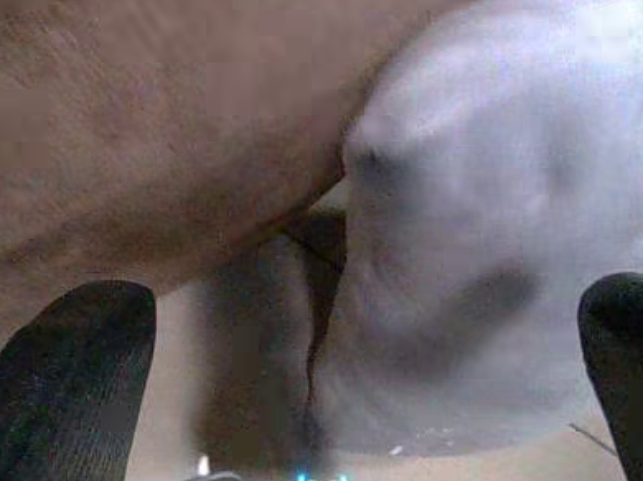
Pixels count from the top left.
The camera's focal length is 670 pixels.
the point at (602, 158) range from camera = 14.4 cm.
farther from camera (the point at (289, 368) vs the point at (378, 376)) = The point at (289, 368).
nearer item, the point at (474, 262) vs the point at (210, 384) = The point at (474, 262).
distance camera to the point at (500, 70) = 14.5 cm.
